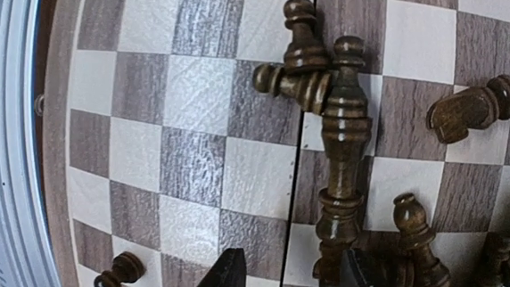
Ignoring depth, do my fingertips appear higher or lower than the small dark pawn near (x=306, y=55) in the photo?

The fingertips are lower in the photo.

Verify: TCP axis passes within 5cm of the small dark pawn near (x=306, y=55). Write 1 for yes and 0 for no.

0

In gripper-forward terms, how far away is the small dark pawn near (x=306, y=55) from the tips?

Something like 3.3cm.

